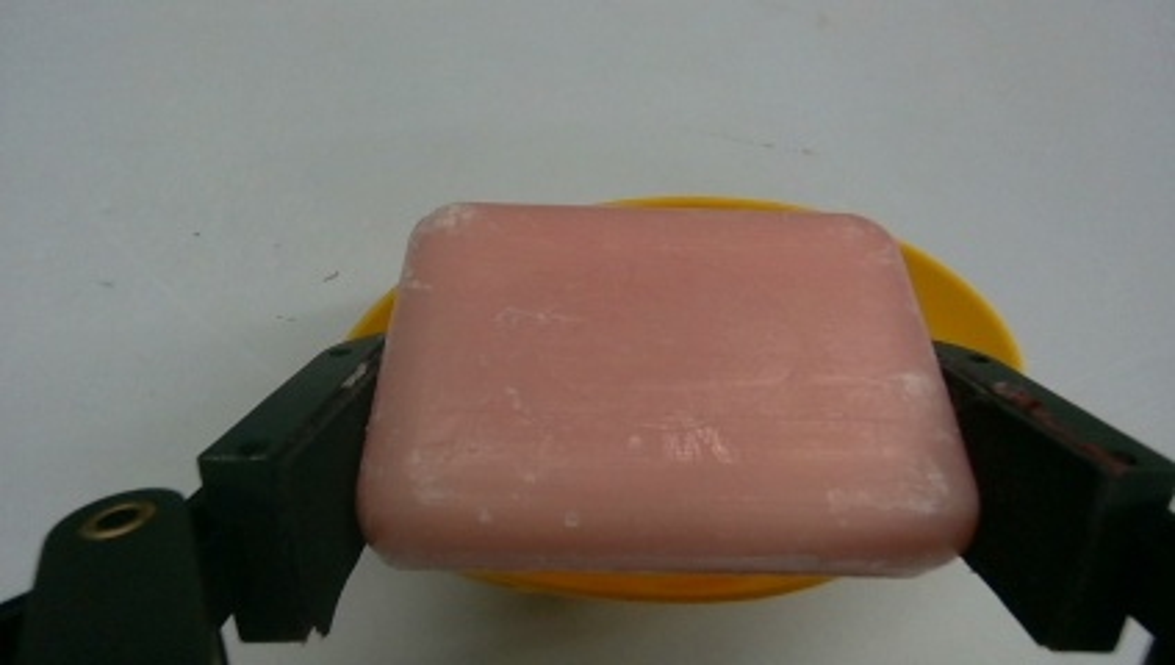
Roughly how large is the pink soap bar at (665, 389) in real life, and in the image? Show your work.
Actual size ≈ 7.3 cm
Edges: (376, 385), (945, 393)
Size in pixels = √((945 − 376)² + (393 − 385)²) = 569 px
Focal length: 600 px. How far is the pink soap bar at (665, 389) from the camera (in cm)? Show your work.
Depth = focal length × actual size / size in pixels = 600 × 7.3 / 569 = 7.7 cm
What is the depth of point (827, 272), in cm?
8.5
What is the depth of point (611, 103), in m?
0.21
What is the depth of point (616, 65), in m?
0.22
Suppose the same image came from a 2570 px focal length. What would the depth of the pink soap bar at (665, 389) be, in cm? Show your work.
Depth = focal length × actual size / size in pixels = 2570 × 7.3 / 569 = 33.0 cm
